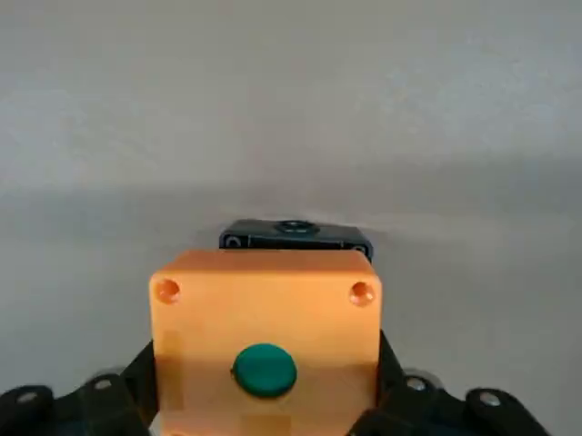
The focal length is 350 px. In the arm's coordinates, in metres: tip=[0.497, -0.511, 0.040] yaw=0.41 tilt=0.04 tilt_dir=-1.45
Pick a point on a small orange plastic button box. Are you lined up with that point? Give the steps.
Small orange plastic button box: pixel (265, 341)
Spot straight below the gripper: (273, 337)
Error right in the image ≈ 0.001 m
Error up in the image ≈ 0.019 m
Image right, in the arm's axes = (cos(yaw), sin(yaw)) = (cos(0.41), sin(0.41)) = (0.917, 0.399)
Image up, in the arm's axes = (-sin(yaw), cos(yaw)) = (-0.399, 0.917)
Move = error right × image right + error up × image up = 0.001 × (0.917, 0.399) + 0.019 × (-0.399, 0.917) = (-0.007, 0.018) m
Target = tip + move = (0.497, -0.511) + (-0.007, 0.018) = (0.490, -0.493) m
Length of the move = √((-0.007)² + 0.018²) = 0.019 m
Lined up (within 0.02 m)? 0.019 < 0.02, so yes
